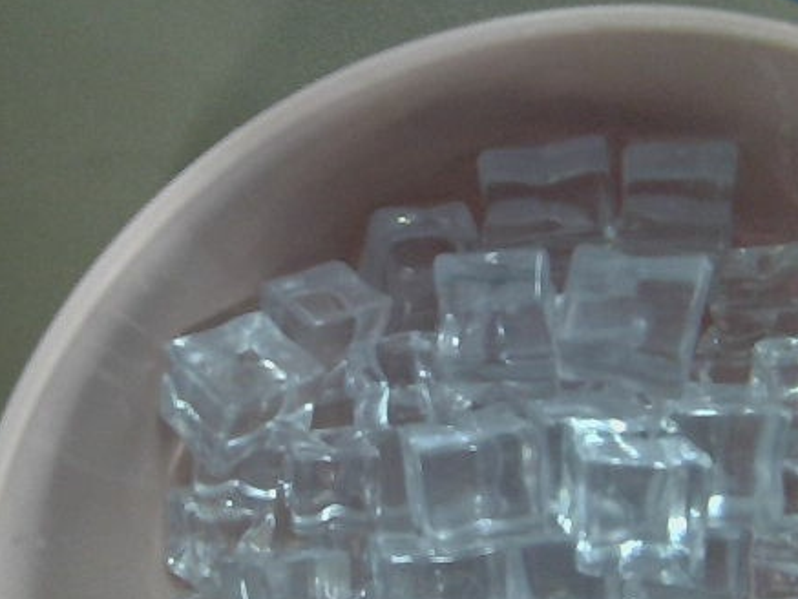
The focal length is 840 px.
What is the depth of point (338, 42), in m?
0.216
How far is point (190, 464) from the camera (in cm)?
17.6
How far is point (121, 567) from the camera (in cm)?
17.2
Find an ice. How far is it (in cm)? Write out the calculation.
Pixel: (630, 307)
Opposite edges: (561, 308), (699, 327)
Span in pixels = √((699 − 561)² + (327 − 308)²) = 139 px
Actual span ≈ 2.6 cm
Depth = focal length × actual span ÷ span in pixels = 840 × 2.6 ÷ 139 = 15.7 cm
